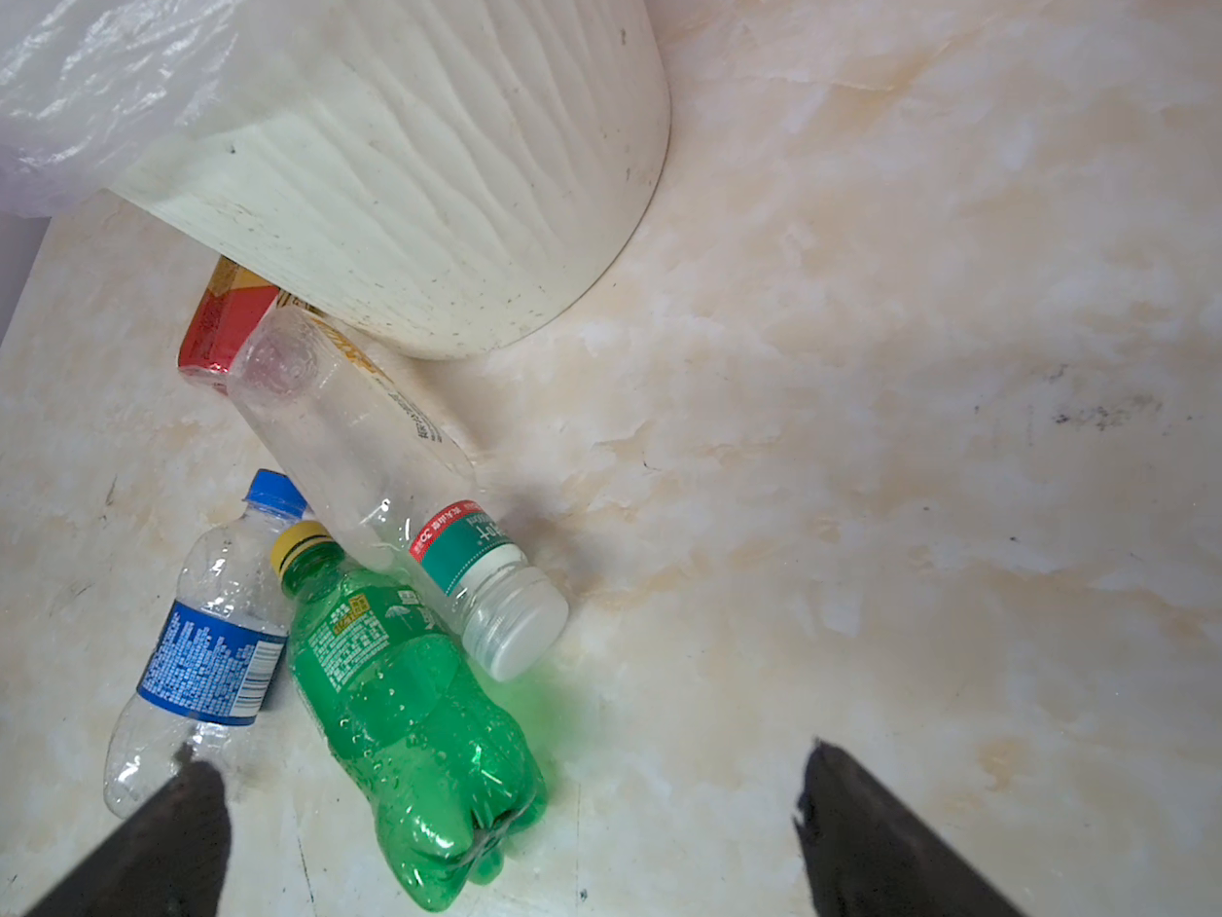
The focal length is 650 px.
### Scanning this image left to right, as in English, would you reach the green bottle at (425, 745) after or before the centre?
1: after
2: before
2

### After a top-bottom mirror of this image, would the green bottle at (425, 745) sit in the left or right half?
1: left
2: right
1

